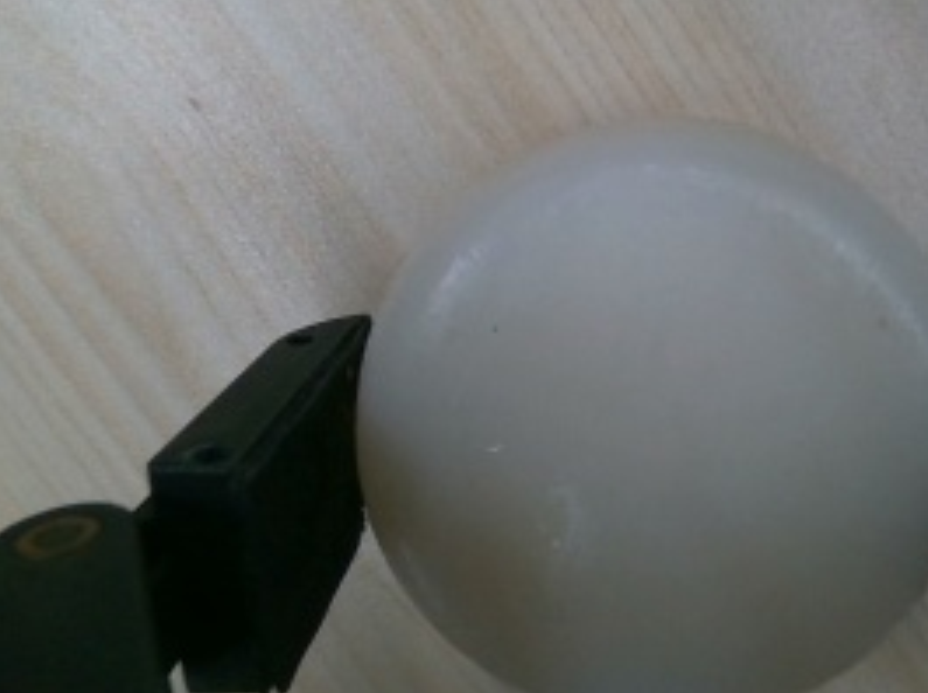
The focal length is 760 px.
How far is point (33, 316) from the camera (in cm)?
11.0
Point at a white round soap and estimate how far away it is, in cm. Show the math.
Pixel: (667, 418)
Opposite edges: (453, 642), (881, 214)
Size in pixels = sqrt((881 - 453)**2 + (642 - 214)**2) = 605 px
Physical size ~ 5.9 cm
Distance from the camera = focal length * physical size / size in pixels = 760 * 5.9 / 605 = 7.4 cm
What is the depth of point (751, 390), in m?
0.070
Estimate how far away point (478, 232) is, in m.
0.071
